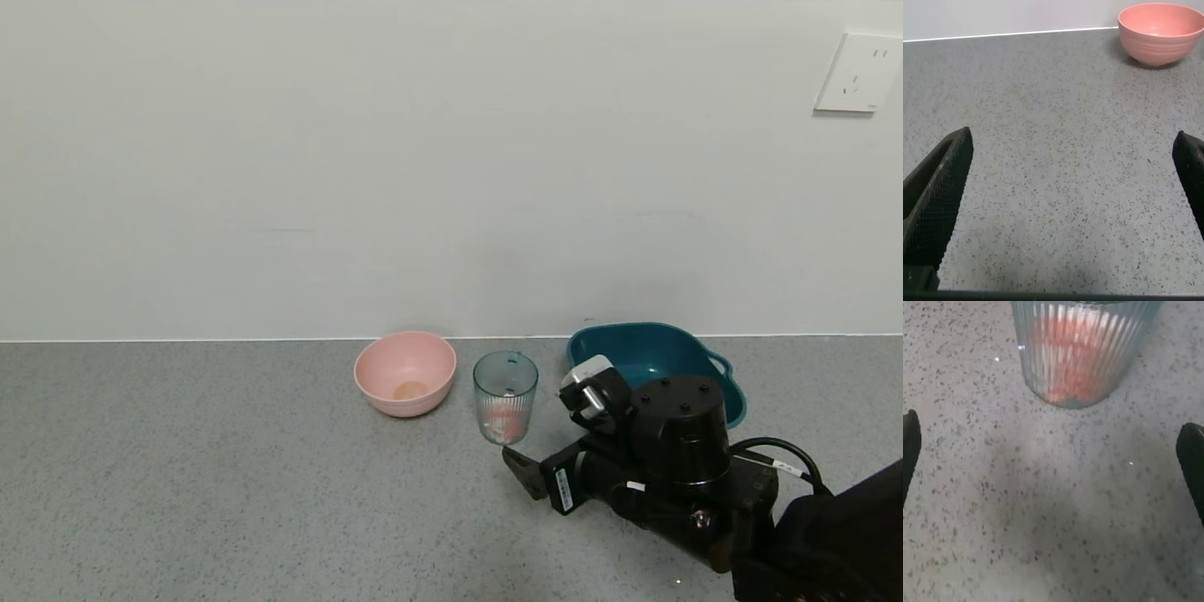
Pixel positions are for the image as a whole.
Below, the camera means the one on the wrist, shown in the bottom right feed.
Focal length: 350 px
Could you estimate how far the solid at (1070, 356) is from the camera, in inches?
7.1 inches or so.
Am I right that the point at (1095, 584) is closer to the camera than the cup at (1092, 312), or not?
No.
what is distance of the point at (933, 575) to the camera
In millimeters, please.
I'd say 201 millimeters.
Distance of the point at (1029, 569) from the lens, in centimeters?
The depth is 20.5 centimeters.
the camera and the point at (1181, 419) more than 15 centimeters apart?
Yes.
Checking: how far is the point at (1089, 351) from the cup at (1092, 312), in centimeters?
Somewhere around 2.8 centimeters.
